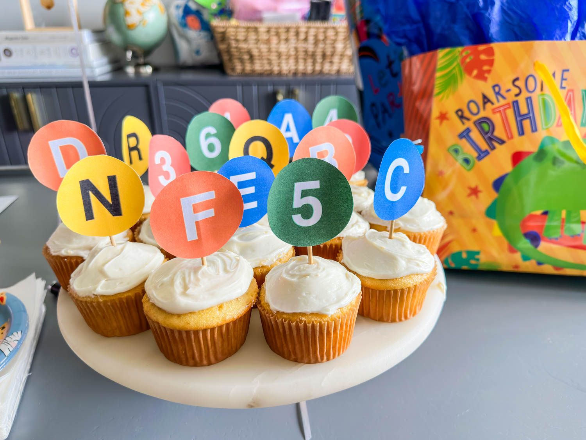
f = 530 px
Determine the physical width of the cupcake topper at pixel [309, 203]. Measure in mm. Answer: Roughly 51 millimetres.
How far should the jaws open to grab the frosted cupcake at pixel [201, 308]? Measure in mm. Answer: Something like 71 millimetres.
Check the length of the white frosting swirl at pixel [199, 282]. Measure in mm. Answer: Somewhere around 68 millimetres.
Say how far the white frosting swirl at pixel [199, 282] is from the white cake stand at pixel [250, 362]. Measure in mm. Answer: Around 60 millimetres, point to point.
